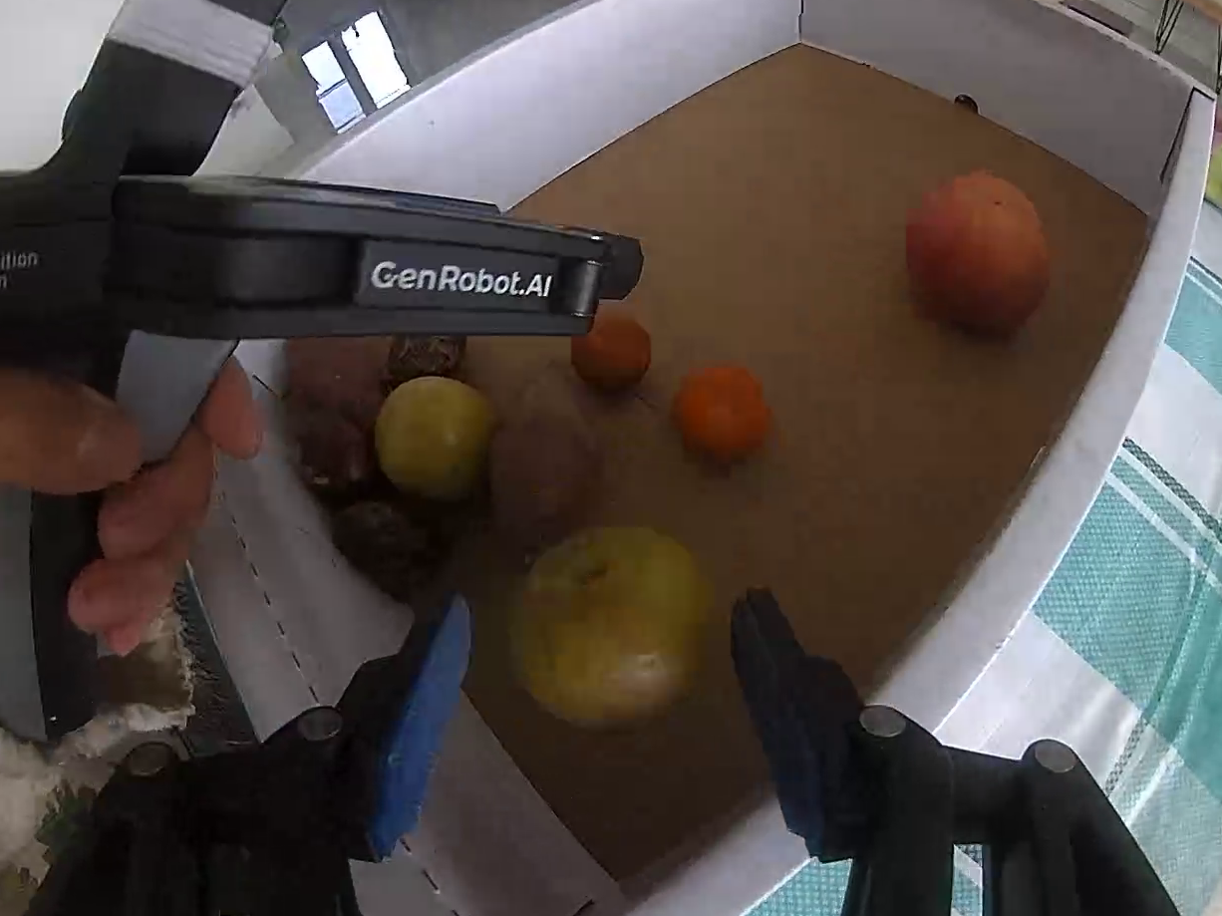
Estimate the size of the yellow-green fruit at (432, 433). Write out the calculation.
Physical size ≈ 4.2 cm
Edge pixels: (419, 494), (445, 378)
Apparent size = √((445 − 419)² + (494 − 378)²) = 119 px
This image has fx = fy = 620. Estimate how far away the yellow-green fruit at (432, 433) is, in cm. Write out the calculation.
Depth = focal length × physical size / apparent size = 620 × 4.2 / 119 = 21.9 cm
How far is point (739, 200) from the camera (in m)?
0.281
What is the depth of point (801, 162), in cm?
28.8
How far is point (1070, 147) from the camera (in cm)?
25.7
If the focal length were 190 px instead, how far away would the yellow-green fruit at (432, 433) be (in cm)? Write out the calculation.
Depth = focal length × physical size / apparent size = 190 × 4.2 / 119 = 6.7 cm
